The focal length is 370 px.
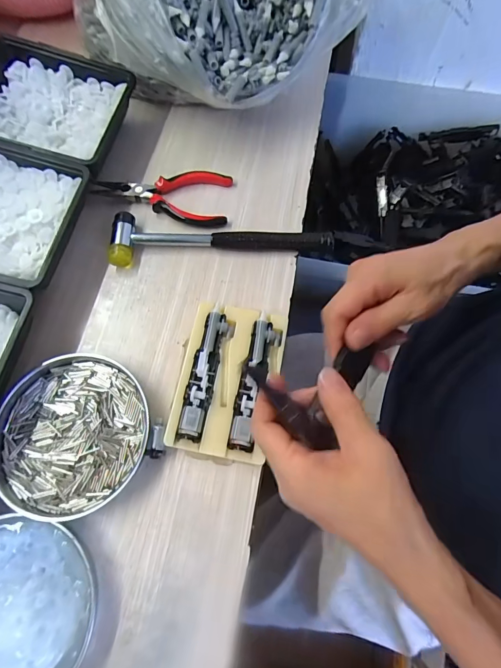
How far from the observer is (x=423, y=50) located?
1.770 ft

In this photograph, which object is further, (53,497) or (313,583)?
(313,583)

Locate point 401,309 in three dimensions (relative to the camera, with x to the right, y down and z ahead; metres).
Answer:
(0.109, -0.018, 0.270)

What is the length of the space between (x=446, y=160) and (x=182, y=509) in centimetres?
69.4

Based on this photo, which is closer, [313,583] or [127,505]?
[127,505]

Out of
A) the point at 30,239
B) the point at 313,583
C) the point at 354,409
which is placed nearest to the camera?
the point at 354,409

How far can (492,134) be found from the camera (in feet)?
2.008

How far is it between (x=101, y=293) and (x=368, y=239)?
47.1 cm

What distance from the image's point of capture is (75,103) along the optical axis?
427 mm

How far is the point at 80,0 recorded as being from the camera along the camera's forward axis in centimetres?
41.8

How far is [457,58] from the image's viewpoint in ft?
1.786

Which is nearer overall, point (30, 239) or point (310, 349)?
point (30, 239)

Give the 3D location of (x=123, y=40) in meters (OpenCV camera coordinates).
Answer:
(-0.131, -0.304, 0.374)

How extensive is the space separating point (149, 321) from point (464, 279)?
284 millimetres

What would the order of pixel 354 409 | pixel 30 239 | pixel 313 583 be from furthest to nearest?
pixel 313 583
pixel 30 239
pixel 354 409

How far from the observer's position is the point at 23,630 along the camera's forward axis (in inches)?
10.72

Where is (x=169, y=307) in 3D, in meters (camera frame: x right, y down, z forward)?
(-0.085, -0.028, 0.384)

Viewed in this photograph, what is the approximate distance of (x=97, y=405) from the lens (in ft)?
1.124

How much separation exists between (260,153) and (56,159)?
22.8 cm

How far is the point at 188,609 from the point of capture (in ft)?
0.975

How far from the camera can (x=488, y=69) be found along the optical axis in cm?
54.9

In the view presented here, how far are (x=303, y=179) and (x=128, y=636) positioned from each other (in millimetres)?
472

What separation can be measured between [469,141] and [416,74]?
0.147m
